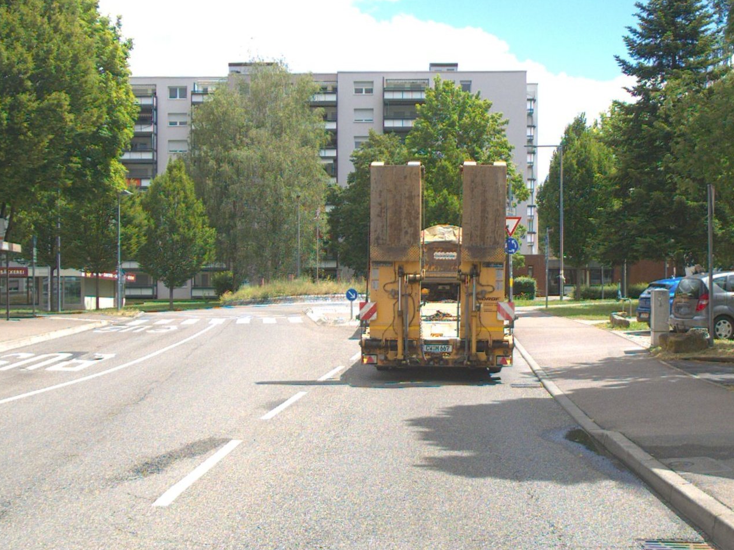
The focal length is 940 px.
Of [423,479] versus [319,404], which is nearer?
[423,479]

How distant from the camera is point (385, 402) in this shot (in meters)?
12.8

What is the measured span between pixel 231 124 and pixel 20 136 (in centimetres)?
5207

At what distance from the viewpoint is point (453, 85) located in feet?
259

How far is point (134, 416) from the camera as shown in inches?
431

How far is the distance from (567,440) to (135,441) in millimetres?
4420

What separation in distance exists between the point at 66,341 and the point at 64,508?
61.7 feet

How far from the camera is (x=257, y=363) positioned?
1835 cm

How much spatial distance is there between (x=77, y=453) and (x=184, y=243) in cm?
6283

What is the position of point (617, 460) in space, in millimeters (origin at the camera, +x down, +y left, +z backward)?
(1660, -2354, -8714)

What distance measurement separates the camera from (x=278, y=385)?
14.6 m

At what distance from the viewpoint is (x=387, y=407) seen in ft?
40.2

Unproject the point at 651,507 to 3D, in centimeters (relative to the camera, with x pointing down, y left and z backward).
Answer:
(162, -208, -677)

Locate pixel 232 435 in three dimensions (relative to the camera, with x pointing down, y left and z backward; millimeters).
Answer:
(1587, 1387, -9768)

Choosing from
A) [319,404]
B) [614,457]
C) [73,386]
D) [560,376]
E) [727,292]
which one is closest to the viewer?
[614,457]

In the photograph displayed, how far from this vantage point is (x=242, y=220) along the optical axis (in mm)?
77119

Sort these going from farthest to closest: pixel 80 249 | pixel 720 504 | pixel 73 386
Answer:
pixel 80 249
pixel 73 386
pixel 720 504

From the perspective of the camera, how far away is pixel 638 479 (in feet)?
25.3

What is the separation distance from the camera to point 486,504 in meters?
6.79

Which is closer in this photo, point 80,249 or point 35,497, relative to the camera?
point 35,497

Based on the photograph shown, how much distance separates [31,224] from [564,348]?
101ft

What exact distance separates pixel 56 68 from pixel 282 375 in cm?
1728

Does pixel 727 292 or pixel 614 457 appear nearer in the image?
pixel 614 457
